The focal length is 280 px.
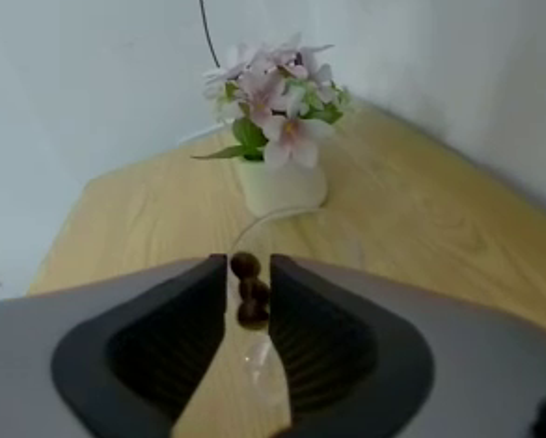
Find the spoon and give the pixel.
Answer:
[248, 289]

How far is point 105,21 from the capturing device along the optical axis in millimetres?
493

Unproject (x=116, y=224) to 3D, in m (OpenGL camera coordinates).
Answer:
(-0.249, -0.021, -0.429)

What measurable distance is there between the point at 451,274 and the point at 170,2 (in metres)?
0.739

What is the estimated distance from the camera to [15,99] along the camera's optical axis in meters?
0.550

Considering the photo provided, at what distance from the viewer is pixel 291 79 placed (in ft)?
0.836

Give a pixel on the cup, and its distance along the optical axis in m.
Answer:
[256,349], 0.248 m

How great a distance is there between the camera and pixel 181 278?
0.099m

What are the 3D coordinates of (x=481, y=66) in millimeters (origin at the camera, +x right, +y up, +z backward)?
(235, 145, -243)

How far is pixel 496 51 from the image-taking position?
0.214 metres

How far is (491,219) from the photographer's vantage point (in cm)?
26.4

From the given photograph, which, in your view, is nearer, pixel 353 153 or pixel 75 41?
pixel 353 153

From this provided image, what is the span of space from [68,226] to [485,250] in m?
0.607

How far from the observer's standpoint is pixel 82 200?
0.523 metres

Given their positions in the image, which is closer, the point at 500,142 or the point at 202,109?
the point at 500,142

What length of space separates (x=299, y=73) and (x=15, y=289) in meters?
1.420

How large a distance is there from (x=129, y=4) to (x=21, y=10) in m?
0.302

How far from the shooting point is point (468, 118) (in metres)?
0.305

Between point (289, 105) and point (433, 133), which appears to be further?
point (433, 133)
